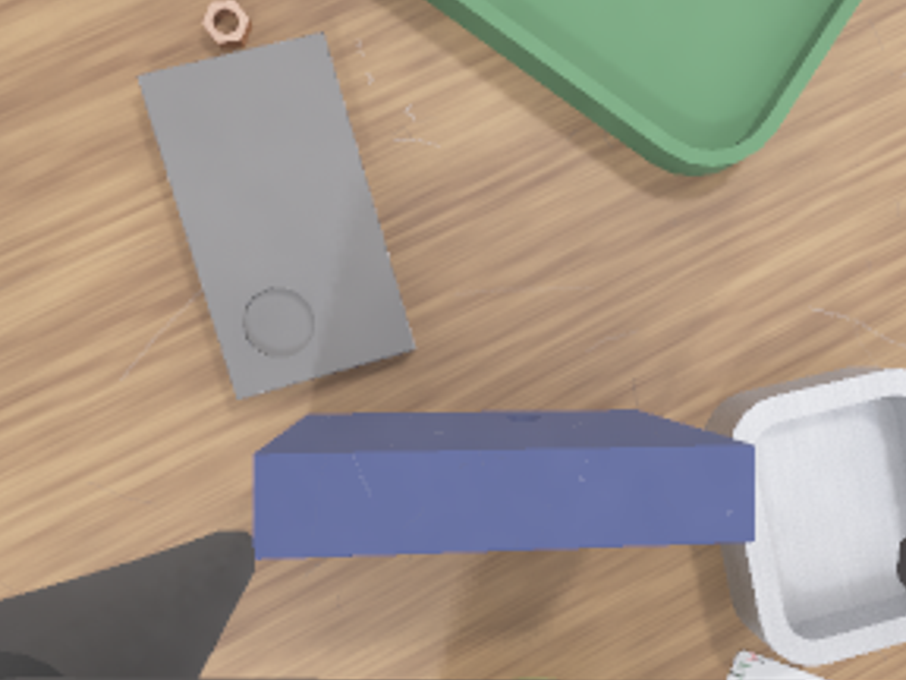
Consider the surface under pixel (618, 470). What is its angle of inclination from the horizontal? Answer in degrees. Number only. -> 0
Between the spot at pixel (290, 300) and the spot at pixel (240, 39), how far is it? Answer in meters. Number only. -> 0.086
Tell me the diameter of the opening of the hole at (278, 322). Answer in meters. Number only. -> 0.023
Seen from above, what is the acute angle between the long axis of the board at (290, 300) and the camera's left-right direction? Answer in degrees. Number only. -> 74
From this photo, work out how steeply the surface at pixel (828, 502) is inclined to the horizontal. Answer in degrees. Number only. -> 0
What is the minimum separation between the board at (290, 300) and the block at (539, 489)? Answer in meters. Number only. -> 0.011
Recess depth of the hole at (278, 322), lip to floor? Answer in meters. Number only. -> 0.004
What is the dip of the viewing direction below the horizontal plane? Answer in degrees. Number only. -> 87
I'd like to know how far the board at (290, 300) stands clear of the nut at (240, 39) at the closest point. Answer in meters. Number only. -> 0.005
